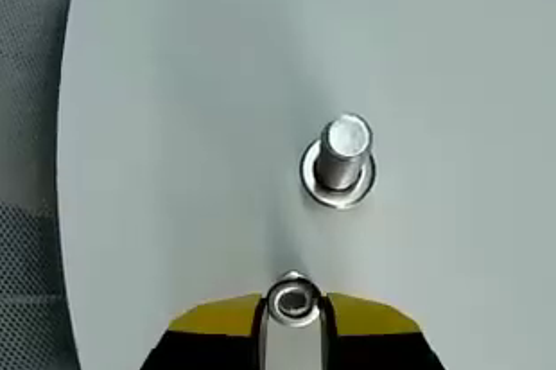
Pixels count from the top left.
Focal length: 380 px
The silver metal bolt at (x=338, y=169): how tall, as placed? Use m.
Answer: 0.070 m
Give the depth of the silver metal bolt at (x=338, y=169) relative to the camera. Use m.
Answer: 0.151 m
